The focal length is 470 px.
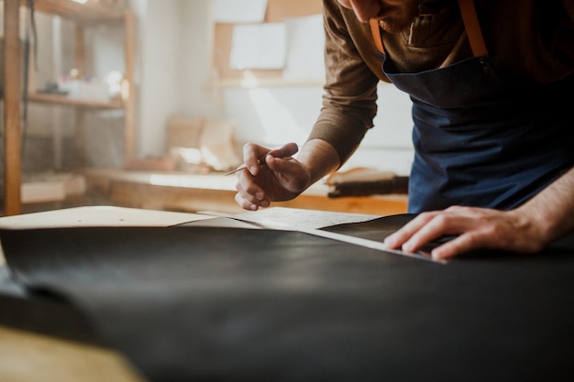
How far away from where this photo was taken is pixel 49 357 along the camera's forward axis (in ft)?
1.27

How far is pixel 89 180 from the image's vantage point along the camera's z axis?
2904 millimetres

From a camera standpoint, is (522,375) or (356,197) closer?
(522,375)

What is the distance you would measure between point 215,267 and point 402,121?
8.11 feet

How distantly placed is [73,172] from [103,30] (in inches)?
41.4

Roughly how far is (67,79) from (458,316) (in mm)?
3079

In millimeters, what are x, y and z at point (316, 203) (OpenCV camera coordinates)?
(144, 62, 2258)

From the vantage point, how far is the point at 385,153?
9.53ft

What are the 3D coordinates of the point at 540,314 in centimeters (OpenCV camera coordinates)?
(24, 12, 44)

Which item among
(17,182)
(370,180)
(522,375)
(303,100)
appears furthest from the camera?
(303,100)

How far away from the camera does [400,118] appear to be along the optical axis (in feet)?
9.28

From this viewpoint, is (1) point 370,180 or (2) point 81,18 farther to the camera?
(2) point 81,18

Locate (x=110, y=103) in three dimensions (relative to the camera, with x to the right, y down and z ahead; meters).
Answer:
(-1.14, -0.57, 3.02)

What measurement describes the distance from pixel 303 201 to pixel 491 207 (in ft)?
4.16

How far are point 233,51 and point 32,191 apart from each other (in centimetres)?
160

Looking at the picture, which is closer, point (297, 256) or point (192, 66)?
point (297, 256)

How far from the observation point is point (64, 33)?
338 cm

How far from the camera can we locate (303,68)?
304 cm

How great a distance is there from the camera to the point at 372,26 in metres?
1.07

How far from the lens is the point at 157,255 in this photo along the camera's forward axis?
1.89ft

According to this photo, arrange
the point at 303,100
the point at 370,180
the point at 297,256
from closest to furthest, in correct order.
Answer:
1. the point at 297,256
2. the point at 370,180
3. the point at 303,100

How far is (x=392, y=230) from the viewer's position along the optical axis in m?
0.87

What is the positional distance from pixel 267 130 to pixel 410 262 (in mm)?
2686
